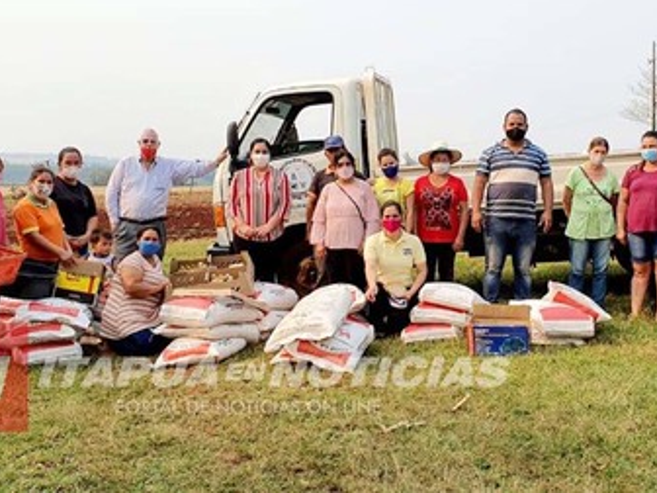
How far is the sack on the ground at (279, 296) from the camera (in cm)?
578.9
